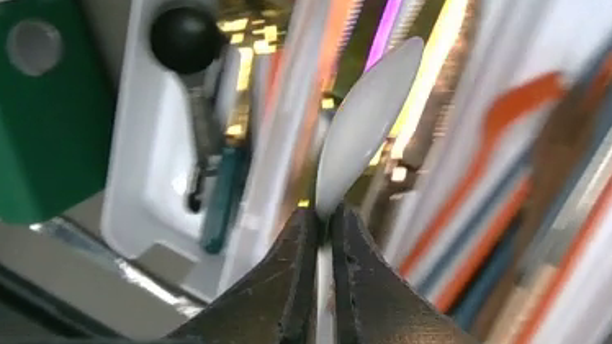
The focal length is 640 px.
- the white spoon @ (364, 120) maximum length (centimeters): 4.4
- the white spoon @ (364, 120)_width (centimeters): 1.2
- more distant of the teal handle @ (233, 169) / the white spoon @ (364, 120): teal handle
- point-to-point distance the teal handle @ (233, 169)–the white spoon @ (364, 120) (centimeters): 22.8
